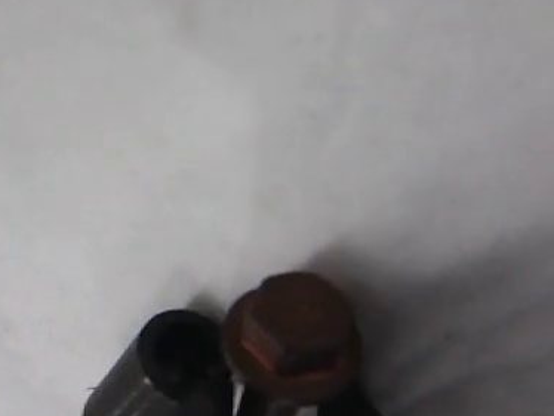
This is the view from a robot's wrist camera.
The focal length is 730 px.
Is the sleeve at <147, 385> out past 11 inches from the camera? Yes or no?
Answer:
No.
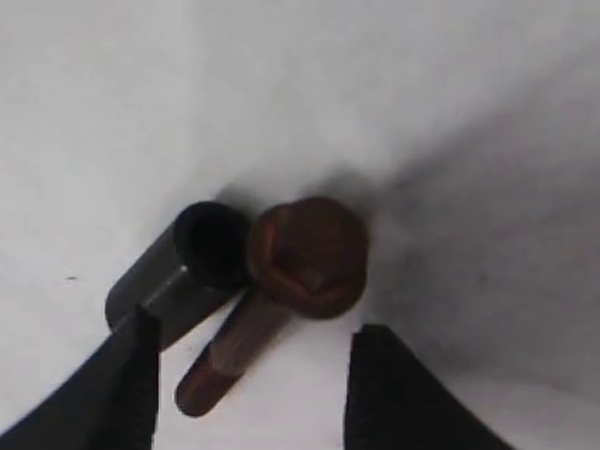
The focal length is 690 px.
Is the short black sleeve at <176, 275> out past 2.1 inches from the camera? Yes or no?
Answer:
Yes.
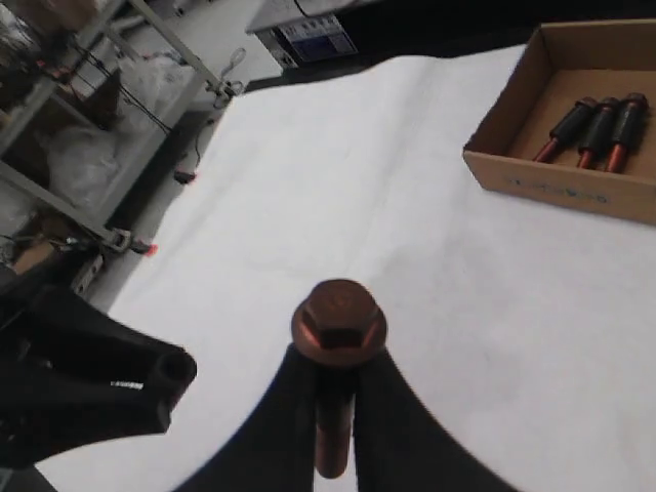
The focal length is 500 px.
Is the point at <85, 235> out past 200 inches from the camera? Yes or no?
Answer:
No.
